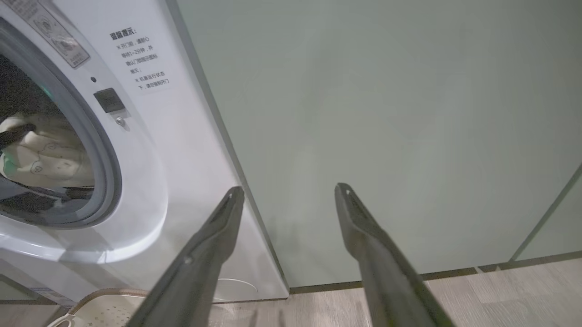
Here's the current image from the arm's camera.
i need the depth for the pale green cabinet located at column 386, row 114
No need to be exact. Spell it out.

Two hundred fourteen millimetres.

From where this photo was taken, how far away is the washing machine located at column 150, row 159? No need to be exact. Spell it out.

Two hundred sixty-six millimetres.

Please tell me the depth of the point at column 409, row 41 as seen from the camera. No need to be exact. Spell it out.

One hundred seventy-six millimetres.

